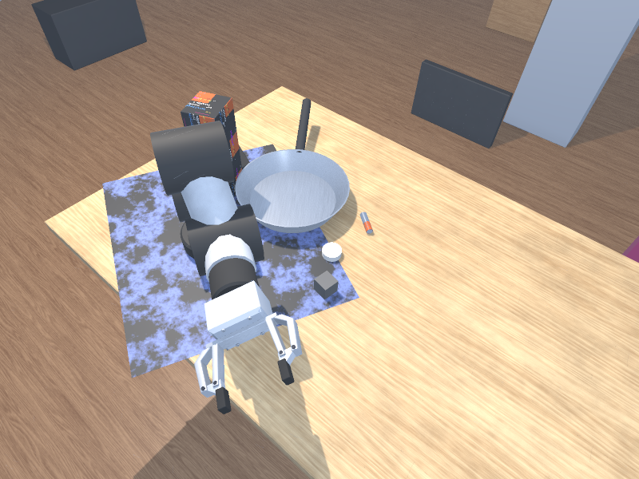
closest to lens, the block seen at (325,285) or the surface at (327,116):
block seen at (325,285)
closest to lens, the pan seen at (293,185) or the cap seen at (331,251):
cap
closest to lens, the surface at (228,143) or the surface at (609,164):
surface at (228,143)
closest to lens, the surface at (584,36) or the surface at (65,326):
surface at (65,326)
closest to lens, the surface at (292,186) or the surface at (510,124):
surface at (292,186)
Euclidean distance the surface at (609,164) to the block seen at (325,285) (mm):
2336
